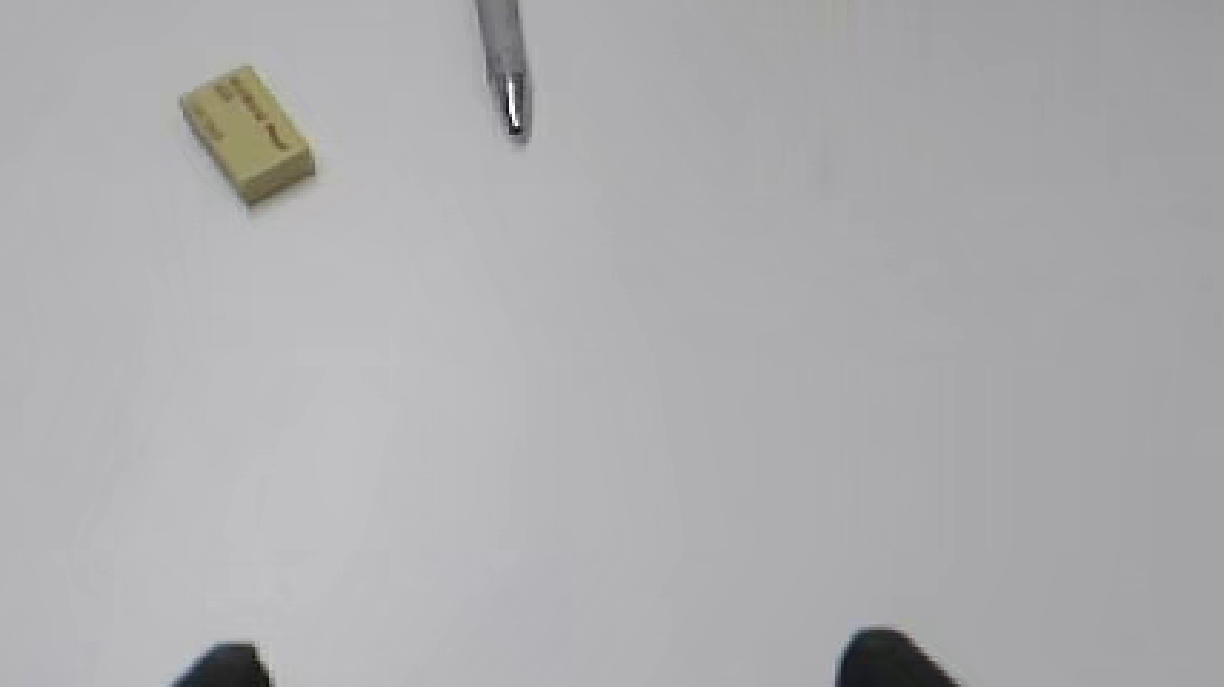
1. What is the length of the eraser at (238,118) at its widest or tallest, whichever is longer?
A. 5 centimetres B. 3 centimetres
B
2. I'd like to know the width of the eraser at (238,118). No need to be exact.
2 centimetres
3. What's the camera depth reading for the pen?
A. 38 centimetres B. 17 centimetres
A
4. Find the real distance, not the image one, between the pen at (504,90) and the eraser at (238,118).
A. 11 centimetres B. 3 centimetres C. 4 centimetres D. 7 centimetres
D
